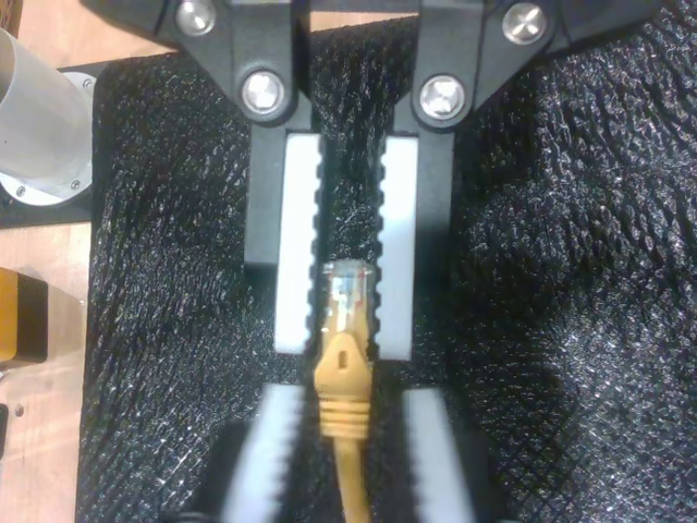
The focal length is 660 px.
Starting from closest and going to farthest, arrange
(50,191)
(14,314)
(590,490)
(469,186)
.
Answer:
(590,490) < (469,186) < (14,314) < (50,191)

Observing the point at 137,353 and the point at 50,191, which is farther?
the point at 50,191

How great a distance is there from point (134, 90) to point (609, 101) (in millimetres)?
324

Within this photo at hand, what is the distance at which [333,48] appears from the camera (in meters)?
0.447

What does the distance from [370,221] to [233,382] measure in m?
0.135

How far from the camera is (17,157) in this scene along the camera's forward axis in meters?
0.528

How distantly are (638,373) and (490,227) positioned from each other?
4.59 inches

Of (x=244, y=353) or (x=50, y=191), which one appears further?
(x=50, y=191)

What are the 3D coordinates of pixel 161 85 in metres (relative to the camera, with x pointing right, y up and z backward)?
(-0.139, 0.124, -0.477)

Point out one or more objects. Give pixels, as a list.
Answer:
- yellow boot (345, 372)

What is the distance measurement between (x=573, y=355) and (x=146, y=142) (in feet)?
1.047

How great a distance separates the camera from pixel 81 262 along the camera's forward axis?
0.578 m

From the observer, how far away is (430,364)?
0.397 metres

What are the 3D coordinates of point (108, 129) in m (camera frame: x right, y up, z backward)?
(-0.180, 0.094, -0.485)

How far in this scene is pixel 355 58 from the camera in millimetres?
442

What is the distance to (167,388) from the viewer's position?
437 mm

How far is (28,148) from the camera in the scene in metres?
0.527

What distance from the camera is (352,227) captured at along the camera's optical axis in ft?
1.398
